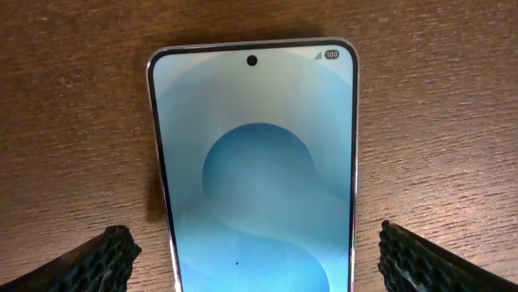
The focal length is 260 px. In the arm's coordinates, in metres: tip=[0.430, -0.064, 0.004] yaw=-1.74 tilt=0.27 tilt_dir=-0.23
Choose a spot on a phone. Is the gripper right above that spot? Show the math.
Phone: pixel (254, 100)
Going straight down, the gripper lands at: (257, 233)
Gap right in the picture ≈ -0.001 m
Gap up in the picture ≈ 0.049 m
Picture right, in the arm's axes = (cos(yaw), sin(yaw)) = (cos(-1.74), sin(-1.74)) = (-0.168, -0.986)
Picture up, in the arm's axes = (-sin(yaw), cos(yaw)) = (0.986, -0.168)
Move = gap right × picture right + gap up × picture up = -0.001 × (-0.168, -0.986) + 0.049 × (0.986, -0.168) = (0.048, -0.007) m
Goal = tip + move = (0.430, -0.064) + (0.048, -0.007) = (0.478, -0.071) m
Distance to move = √(0.048² + (-0.007)²) = 0.049 m
Lined up (within 0.02 m)? 0.049 ≥ 0.02, so no
